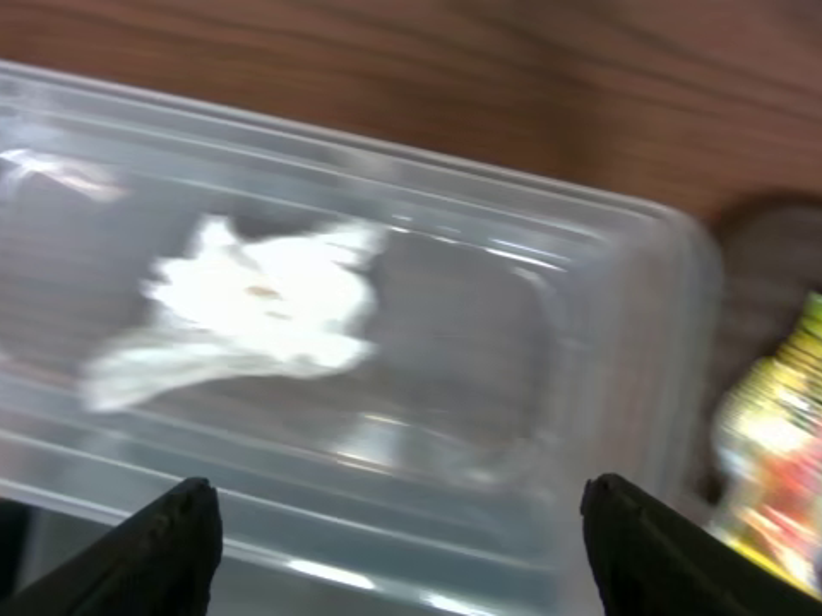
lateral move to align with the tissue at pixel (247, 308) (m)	left by 0.071
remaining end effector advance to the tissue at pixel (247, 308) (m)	0.169
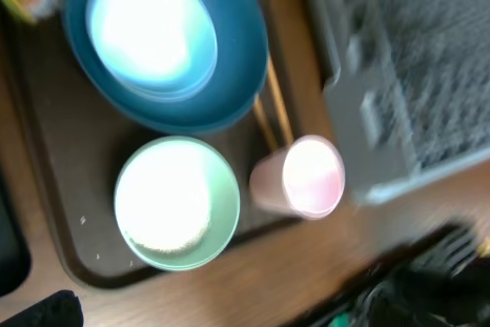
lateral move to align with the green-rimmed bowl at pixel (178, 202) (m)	left by 0.048
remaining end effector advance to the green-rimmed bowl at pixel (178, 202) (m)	0.236
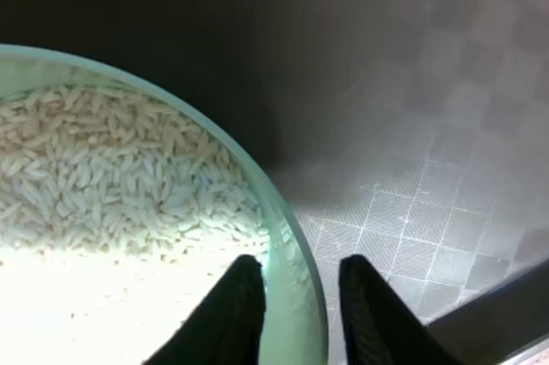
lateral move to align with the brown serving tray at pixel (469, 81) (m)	right by 0.048
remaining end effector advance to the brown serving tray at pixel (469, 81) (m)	0.043
